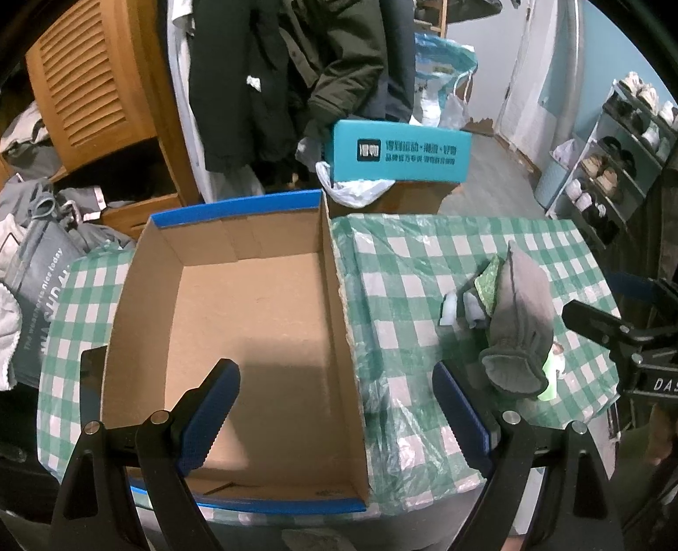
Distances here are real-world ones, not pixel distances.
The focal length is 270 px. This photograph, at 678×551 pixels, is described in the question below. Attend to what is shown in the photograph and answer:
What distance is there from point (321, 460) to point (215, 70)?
0.663 metres

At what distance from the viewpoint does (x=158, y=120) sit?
0.490m

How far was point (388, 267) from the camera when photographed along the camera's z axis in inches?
14.54

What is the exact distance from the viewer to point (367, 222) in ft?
1.322

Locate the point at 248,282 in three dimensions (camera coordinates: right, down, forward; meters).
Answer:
(-0.123, 0.009, 0.352)

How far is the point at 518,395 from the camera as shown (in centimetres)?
24.2

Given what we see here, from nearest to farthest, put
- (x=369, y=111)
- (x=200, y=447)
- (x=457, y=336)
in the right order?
(x=200, y=447) → (x=457, y=336) → (x=369, y=111)

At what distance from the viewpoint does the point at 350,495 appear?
154 mm

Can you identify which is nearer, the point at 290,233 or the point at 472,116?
the point at 290,233

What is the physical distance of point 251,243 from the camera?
0.345 m

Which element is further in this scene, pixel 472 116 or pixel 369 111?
pixel 472 116

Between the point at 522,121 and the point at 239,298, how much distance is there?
1.975 metres

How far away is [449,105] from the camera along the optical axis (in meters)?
0.523

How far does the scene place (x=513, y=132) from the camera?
4.558ft

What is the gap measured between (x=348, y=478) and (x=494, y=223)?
1.519 feet

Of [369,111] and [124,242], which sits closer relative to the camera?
[369,111]

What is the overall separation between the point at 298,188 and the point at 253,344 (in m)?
0.641

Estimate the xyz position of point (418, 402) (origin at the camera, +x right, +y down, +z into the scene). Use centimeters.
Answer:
(9.0, 14.1, 26.7)

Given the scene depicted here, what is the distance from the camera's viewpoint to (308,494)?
16.9 centimetres

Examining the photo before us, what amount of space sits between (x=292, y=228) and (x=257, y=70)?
1.319ft

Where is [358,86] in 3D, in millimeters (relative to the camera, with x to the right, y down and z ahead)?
(40, -373, 434)

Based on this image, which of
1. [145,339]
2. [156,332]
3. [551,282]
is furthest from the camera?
[551,282]

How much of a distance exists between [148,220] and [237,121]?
326 millimetres
